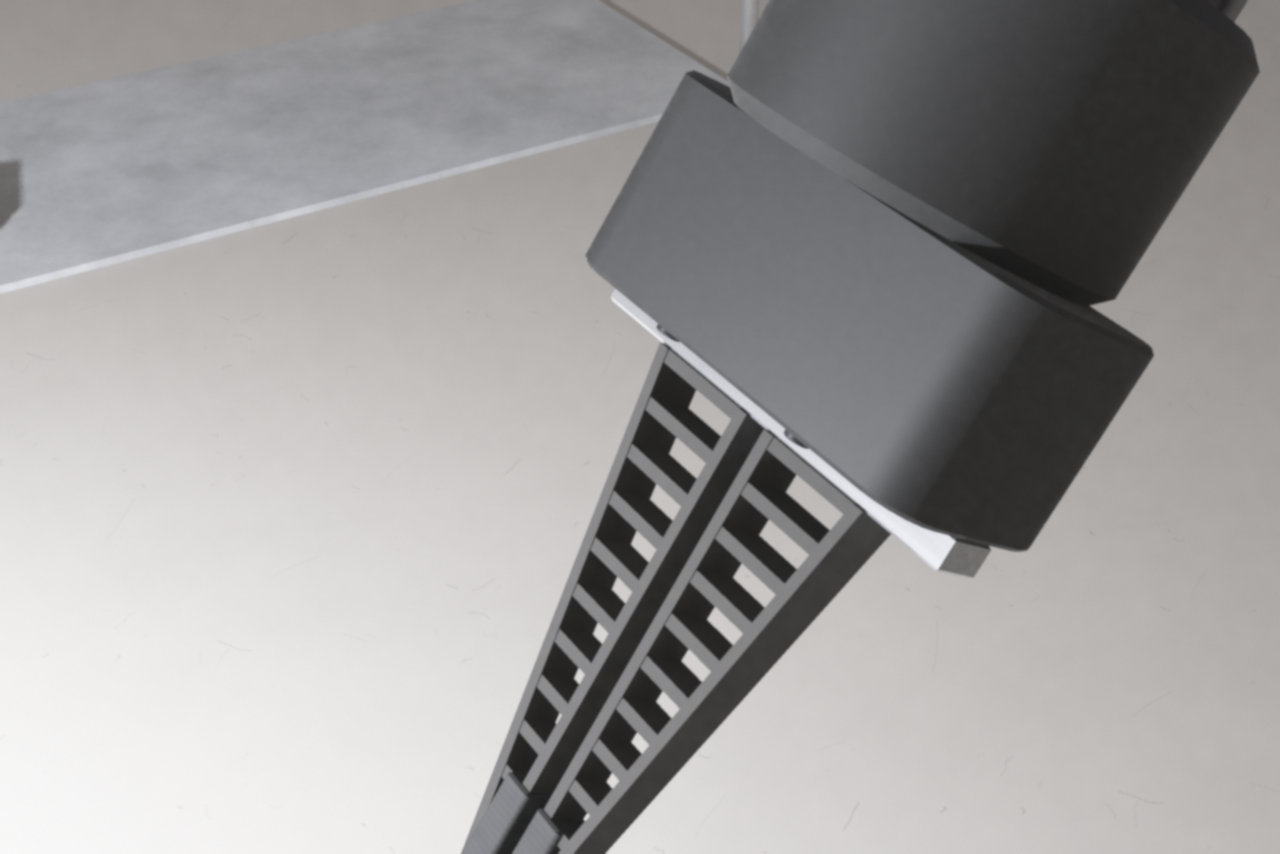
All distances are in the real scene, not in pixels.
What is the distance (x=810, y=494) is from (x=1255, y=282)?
1.268ft

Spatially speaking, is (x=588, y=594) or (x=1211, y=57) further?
(x=588, y=594)

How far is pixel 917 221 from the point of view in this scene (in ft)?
0.843

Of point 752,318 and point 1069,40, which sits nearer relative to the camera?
point 1069,40

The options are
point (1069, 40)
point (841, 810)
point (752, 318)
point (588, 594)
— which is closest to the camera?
point (1069, 40)

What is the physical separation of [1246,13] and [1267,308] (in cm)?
50.7

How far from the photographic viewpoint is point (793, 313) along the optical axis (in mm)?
274

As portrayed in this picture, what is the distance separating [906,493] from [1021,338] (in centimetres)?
2.7

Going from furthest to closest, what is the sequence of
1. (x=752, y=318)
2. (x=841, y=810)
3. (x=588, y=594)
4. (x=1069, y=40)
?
(x=841, y=810), (x=588, y=594), (x=752, y=318), (x=1069, y=40)

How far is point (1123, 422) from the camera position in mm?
1038

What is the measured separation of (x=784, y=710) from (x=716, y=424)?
23.3cm

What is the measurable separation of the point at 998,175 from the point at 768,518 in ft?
0.226

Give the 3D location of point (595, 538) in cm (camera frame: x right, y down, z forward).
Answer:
(-0.8, 1.9, 31.5)

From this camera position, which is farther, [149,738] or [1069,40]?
[149,738]

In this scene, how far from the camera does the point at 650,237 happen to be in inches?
11.70

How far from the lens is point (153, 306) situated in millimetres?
1125

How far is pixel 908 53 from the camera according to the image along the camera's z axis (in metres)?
0.252

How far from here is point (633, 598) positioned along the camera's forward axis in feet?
1.006

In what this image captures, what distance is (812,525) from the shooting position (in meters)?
0.290

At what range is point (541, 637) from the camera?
87.8 cm

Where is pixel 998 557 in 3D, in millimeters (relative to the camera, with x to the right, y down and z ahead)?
(185, 67, 935)

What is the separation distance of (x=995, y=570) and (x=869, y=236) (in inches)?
26.91

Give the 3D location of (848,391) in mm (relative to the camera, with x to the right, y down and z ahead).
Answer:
(30, -5, 264)
